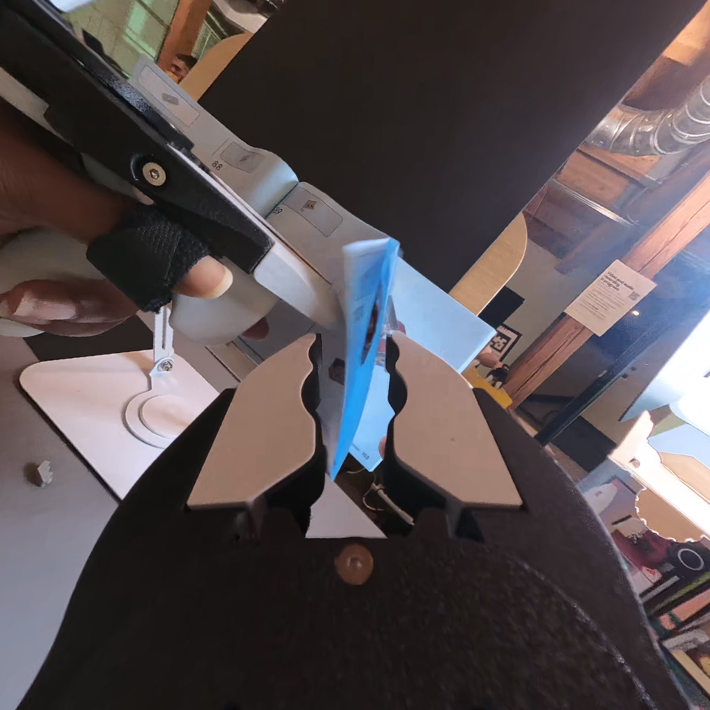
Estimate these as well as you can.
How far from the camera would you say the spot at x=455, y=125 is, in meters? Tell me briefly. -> Depth: 0.229 meters.
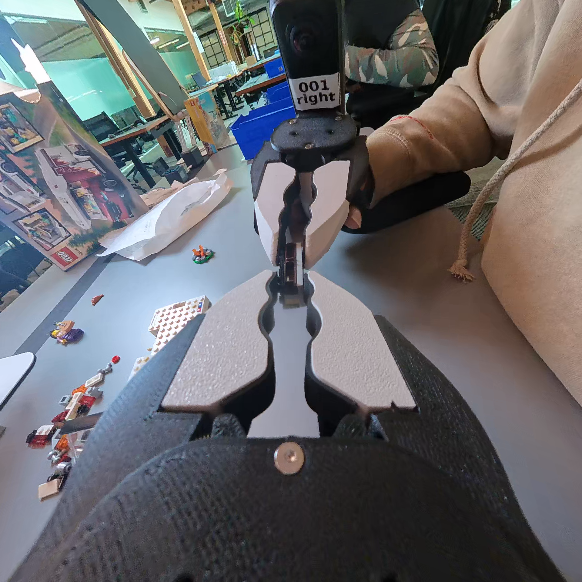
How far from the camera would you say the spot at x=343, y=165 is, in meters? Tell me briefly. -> Depth: 0.186 meters.
